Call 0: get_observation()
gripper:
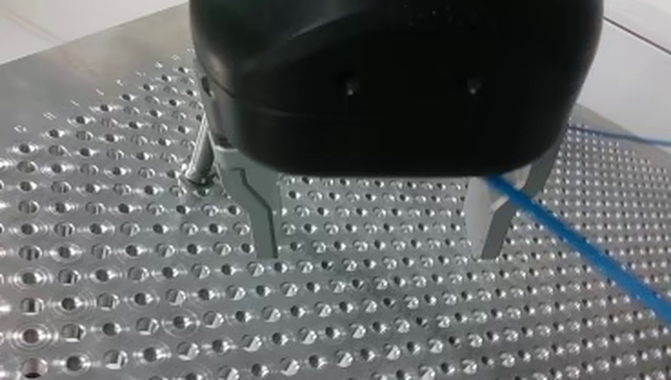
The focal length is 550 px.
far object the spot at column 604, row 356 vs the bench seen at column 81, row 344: the spot at column 604, row 356
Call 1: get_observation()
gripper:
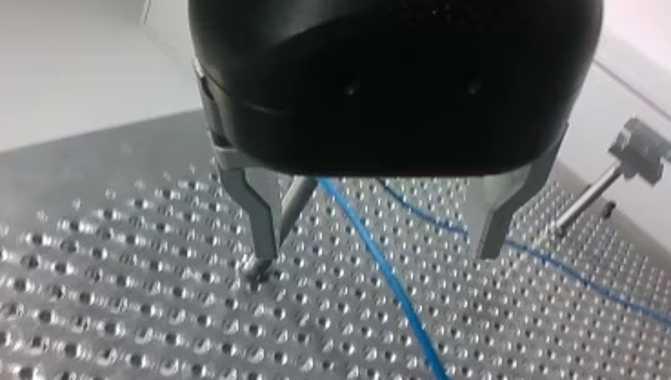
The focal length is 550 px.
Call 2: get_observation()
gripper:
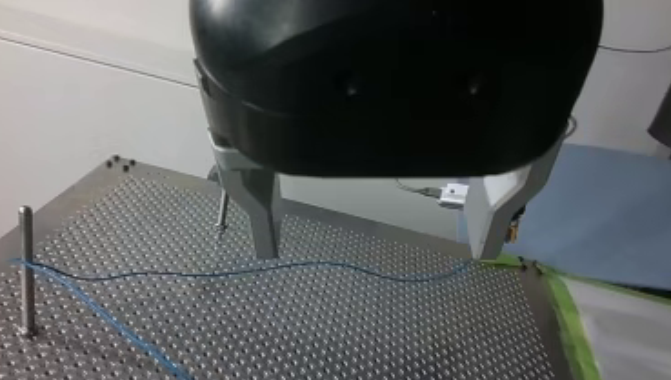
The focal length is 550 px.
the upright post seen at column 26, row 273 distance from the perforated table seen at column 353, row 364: 38 cm
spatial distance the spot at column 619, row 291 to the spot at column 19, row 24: 160 cm
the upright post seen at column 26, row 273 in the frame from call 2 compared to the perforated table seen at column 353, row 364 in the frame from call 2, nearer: the upright post
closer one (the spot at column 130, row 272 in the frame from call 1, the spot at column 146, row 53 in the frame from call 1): the spot at column 130, row 272 in the frame from call 1
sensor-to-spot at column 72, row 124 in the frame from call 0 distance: 31 cm
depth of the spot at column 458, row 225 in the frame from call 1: 46 cm
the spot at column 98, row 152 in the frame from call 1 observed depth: 34 cm
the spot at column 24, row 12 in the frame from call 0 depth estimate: 152 cm
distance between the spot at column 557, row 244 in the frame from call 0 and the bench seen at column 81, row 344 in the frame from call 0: 33 cm
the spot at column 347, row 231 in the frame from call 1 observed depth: 40 cm
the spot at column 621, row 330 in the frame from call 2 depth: 89 cm
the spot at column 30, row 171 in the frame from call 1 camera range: 30 cm
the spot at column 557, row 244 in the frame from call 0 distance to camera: 41 cm
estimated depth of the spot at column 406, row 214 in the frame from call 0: 37 cm
